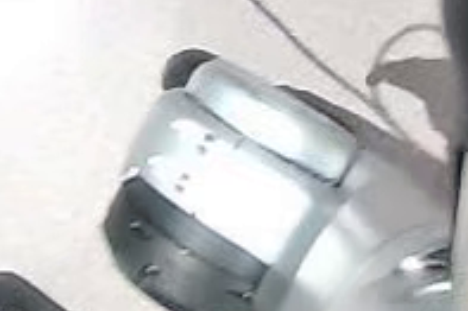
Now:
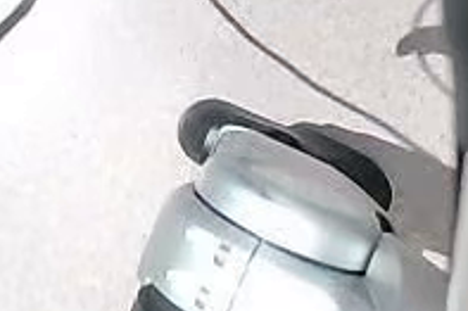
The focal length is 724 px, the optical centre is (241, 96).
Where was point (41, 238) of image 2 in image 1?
[13, 167]
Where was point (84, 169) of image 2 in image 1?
[63, 103]
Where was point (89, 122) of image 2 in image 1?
[73, 56]
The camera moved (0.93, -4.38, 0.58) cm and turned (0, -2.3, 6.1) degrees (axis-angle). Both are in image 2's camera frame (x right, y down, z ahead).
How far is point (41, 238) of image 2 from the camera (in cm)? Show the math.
Match in image 1: (13, 167)
Lens distortion: small
With the camera's turn undone = (13, 167) rotated by (0, 2.3, -6.1) degrees = (53, 188)
Shift in y = 188 − 238 = -50 px
Pixels from centre = 188 − 96 = 92 px
Depth = (focal length × move down − pixels from centre × move ahead) / shift = (724 × (-4.38) − 92 × 0.58) / (-50) = (-3171.12 − 53.36) / (-50) = -3224.48 / (-50) = 64.5 cm
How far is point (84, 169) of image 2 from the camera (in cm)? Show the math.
Match in image 1: (63, 103)
Lens distortion: small
With the camera's turn undone = (63, 103) rotated by (0, 2.3, -6.1) degrees = (95, 120)
Shift in y = 120 − 169 = -49 px
Pixels from centre = 120 − 96 = 24 px
Depth = (focal length × move down − pixels from centre × move ahead) / shift = (724 × (-4.38) − 24 × 0.58) / (-49) = (-3171.12 − 13.92) / (-49) = -3185.04 / (-49) = 65.0 cm
